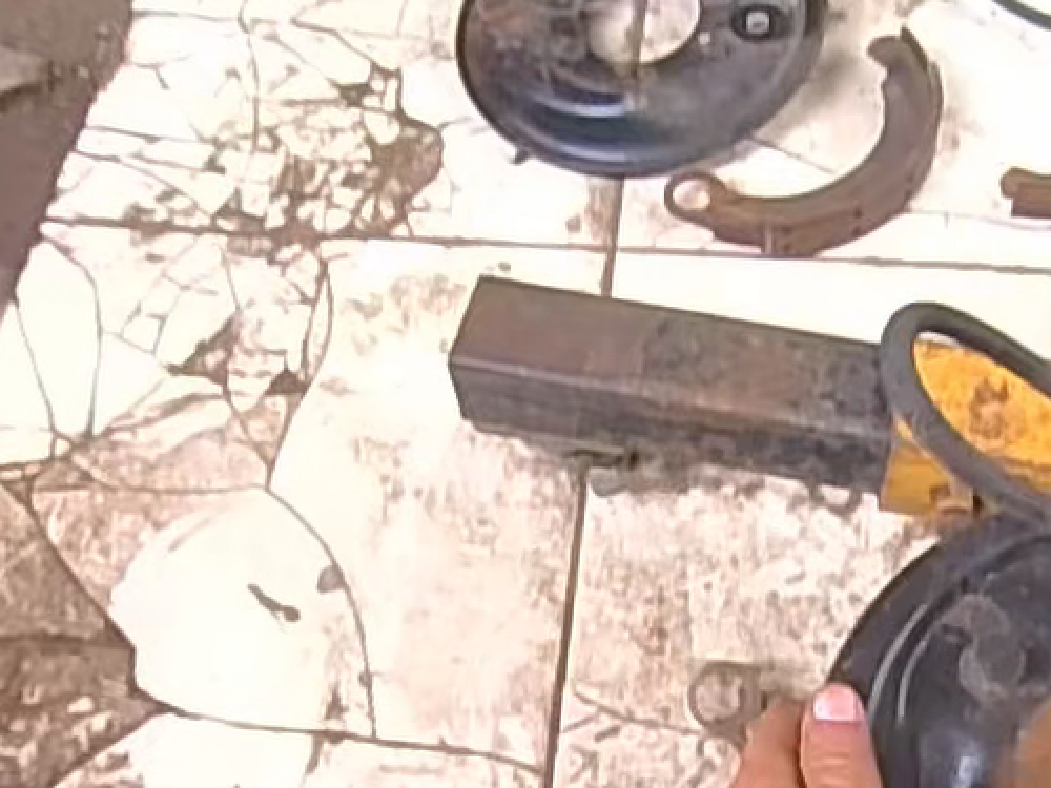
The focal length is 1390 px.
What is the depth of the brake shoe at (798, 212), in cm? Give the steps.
Opposite edges: (679, 220), (926, 52)
Physical size across the line of sight ≈ 21.5 cm
Apparent size = √((926 - 679)² + (220 - 52)²) = 299 px
Distance = focal length × physical size / apparent size = 1390 × 21.5 / 299 = 99.9 cm
